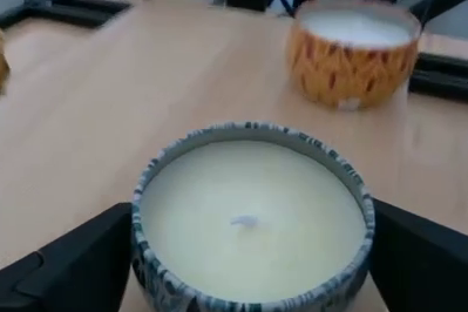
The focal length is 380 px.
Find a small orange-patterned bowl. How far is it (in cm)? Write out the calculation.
Position in the image: (353, 38)
Opposite edges: (287, 43), (414, 63)
Size in pixels = sqrt((414 - 287)^2 + (63 - 43)^2) = 129 px
True size ≈ 6.1 cm
Distance from the camera = focal length * true size / size in pixels = 380 * 6.1 / 129 = 18.0 cm
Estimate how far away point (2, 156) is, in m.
0.168
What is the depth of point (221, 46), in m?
0.244
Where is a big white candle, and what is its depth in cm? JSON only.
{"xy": [255, 226], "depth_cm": 10.1}
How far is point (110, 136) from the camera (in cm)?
17.8
